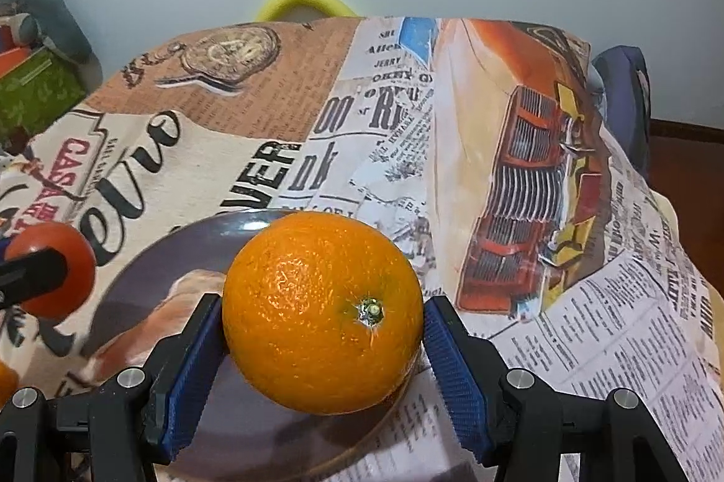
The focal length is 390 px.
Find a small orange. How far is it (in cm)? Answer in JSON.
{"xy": [321, 298], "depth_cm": 9.7}
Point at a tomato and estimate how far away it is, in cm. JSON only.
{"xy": [66, 239], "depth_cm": 15.0}
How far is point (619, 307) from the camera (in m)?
0.18
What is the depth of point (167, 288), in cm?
23.7
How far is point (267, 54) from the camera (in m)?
0.46
